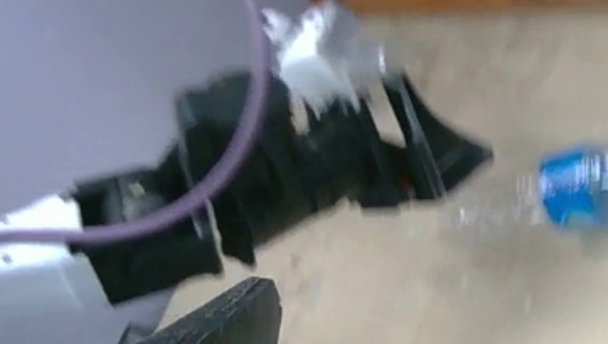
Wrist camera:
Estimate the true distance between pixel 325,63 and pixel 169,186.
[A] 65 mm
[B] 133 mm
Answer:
[B]
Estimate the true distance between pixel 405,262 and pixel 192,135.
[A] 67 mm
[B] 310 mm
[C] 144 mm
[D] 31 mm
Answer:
[B]
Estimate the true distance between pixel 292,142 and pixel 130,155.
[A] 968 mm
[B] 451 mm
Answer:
[B]
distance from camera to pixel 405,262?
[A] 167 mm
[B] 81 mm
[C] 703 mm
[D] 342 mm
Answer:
[C]
